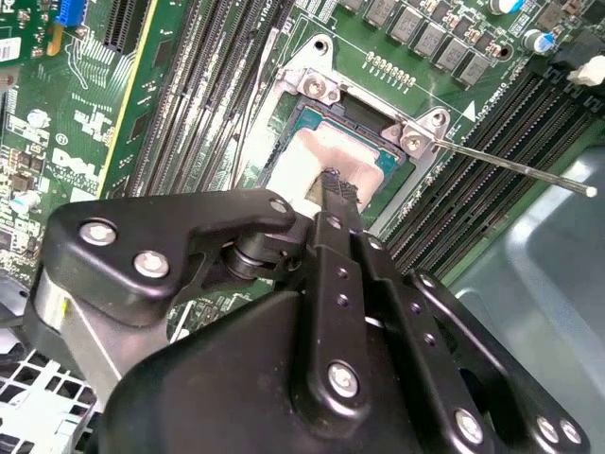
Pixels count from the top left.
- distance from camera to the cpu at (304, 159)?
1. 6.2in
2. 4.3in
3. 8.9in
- 1.
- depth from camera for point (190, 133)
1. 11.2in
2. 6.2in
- 2.
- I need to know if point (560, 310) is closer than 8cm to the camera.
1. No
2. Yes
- 1.
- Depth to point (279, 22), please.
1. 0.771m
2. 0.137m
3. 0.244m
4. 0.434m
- 2.
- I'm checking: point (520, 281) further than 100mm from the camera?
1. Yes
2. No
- 1.
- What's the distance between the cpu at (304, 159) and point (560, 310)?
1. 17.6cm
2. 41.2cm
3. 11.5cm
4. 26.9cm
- 3.
